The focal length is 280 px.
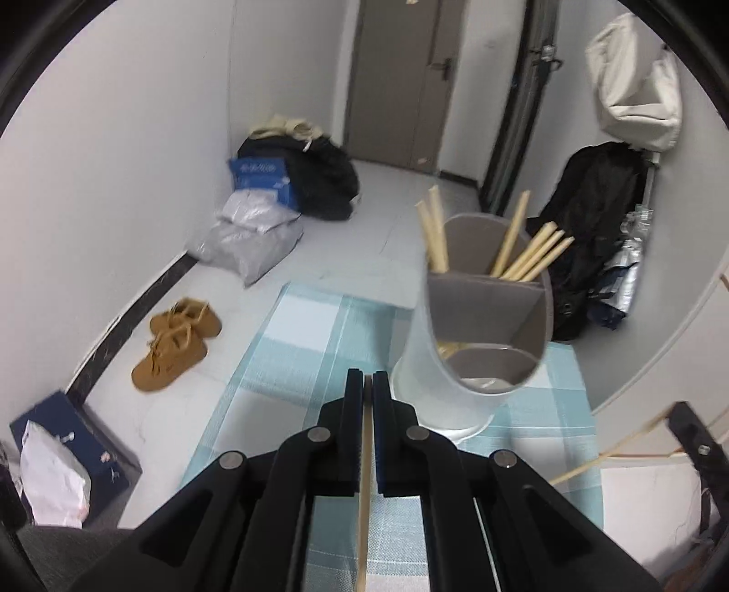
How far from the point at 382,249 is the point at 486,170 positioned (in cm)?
154.0

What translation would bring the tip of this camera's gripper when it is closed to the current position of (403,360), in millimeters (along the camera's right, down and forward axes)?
(34, 9, 113)

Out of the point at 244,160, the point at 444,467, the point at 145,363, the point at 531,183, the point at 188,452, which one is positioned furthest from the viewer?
the point at 244,160

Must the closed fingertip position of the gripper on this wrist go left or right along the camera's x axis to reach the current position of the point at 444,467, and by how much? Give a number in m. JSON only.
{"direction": "right", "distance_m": 0.022}

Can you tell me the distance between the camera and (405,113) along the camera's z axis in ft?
6.228

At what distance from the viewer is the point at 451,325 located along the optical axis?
221 millimetres

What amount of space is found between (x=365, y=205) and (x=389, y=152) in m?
1.021

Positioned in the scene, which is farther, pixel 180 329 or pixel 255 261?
pixel 255 261

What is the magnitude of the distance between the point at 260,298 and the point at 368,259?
0.481m

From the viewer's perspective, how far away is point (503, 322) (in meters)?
0.219

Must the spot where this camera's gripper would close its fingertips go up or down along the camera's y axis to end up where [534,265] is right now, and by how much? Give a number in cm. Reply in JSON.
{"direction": "up", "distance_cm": 7.2}

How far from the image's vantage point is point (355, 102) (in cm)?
192.7

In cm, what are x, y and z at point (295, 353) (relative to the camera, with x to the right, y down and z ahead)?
(-7.6, 4.7, 30.2)

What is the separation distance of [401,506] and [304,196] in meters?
1.242

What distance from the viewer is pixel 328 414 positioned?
0.095 m

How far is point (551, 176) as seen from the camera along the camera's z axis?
72.0 cm

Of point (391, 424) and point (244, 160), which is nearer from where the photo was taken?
point (391, 424)

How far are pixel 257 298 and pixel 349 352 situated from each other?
727 millimetres

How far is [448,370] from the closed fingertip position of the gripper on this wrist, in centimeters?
7.2

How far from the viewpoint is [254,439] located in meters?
0.226

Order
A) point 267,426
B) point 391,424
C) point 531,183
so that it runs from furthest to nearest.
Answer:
point 531,183 → point 267,426 → point 391,424

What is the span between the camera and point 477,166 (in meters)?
2.044

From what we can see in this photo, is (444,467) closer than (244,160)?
Yes

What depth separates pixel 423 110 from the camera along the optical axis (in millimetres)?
1847

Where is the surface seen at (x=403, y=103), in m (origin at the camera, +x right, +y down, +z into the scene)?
(0.321, -1.711, 1.845)

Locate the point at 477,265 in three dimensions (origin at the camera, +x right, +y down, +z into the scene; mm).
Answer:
(94, -38, 220)

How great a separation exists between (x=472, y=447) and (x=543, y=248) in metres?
0.199
